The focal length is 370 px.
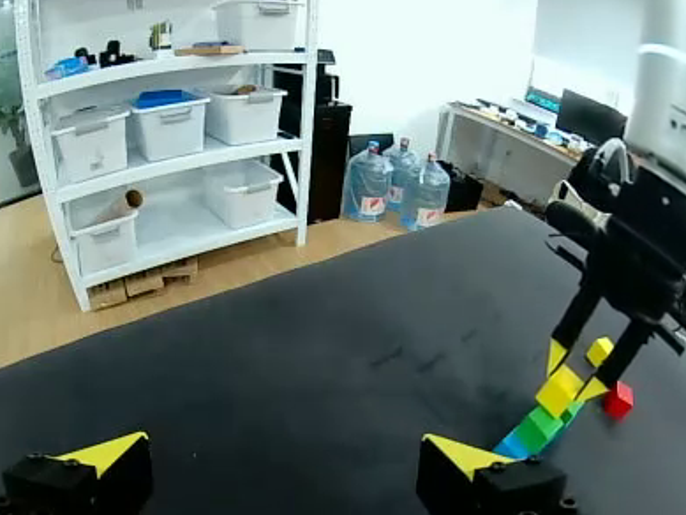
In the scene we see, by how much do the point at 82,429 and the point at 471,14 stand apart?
3.169 m

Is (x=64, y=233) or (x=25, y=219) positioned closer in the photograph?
(x=64, y=233)

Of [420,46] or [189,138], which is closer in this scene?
[189,138]

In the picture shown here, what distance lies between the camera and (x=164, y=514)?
20.6cm

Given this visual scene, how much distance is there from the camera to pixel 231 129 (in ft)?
4.594

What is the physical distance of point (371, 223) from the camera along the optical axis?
222.3cm

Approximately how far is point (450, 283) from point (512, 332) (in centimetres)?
11.8

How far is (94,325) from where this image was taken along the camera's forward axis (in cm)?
124.9

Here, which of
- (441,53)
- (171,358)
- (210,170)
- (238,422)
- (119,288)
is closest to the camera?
(238,422)

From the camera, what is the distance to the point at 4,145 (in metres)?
1.811

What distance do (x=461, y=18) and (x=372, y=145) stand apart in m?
1.379

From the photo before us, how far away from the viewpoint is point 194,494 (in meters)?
0.227

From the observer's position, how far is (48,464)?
0.056m

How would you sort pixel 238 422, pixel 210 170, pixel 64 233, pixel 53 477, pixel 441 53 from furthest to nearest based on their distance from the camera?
pixel 441 53 → pixel 210 170 → pixel 64 233 → pixel 238 422 → pixel 53 477

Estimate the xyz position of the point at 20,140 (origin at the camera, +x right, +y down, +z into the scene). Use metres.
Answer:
(-2.311, -0.992, 1.885)

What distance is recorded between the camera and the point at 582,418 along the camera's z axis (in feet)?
1.123

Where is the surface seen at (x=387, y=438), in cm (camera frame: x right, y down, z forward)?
(4.4, 15.9, 30.3)

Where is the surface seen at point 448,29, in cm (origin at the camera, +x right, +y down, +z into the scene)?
(83.4, -168.2, 228.6)

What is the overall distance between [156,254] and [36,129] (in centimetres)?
73.7

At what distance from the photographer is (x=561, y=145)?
81.51 inches

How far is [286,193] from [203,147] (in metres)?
0.621

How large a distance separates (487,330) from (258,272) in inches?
53.18
